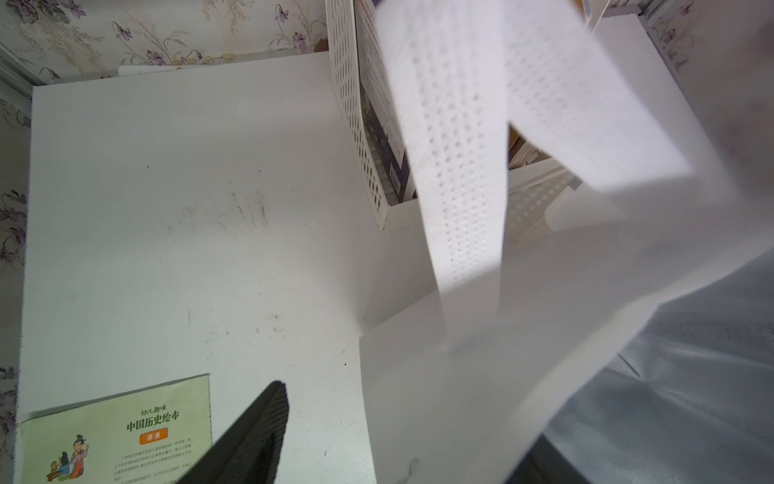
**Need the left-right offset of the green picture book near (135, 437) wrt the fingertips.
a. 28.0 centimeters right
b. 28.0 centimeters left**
b

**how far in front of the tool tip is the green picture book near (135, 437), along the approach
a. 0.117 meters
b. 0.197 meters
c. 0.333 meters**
a

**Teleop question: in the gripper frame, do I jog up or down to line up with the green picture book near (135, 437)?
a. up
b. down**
b

